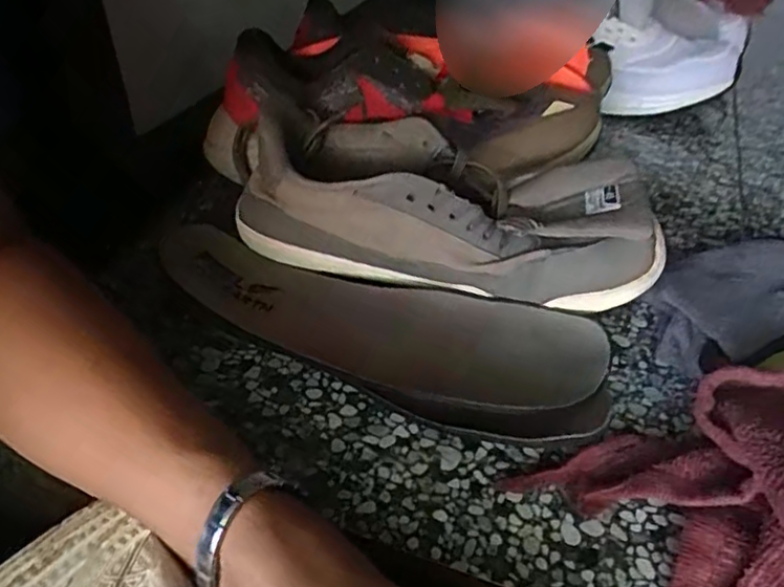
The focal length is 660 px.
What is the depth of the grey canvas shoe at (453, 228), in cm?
43.1
